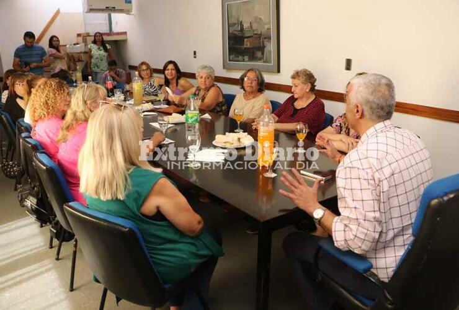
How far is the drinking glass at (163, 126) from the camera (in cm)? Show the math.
Edges: (161, 115), (165, 135)
Actual size ≈ 14.9 cm
Size in the image = √((165 - 161)² + (135 - 115)²) = 20 px
Focal length ≈ 370 px
Depth = focal length × actual size / size in the image = 370 × 14.9 / 20 = 275.6 cm
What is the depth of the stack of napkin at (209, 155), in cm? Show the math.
Edges: (187, 155), (226, 155)
Actual size ≈ 21.6 cm
Size in the image = 226 - 187 = 39 px
Depth = focal length × actual size / size in the image = 370 × 21.6 / 39 = 204.9 cm
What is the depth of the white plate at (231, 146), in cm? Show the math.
Edges: (212, 144), (252, 144)
Actual size ≈ 24.2 cm
Size in the image = 252 - 212 = 40 px
Depth = focal length × actual size / size in the image = 370 × 24.2 / 40 = 223.8 cm
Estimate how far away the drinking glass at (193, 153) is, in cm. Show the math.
Edges: (193, 135), (193, 169)
Actual size ≈ 19.9 cm
Size in the image = 169 - 135 = 34 px
Depth = focal length × actual size / size in the image = 370 × 19.9 / 34 = 216.6 cm
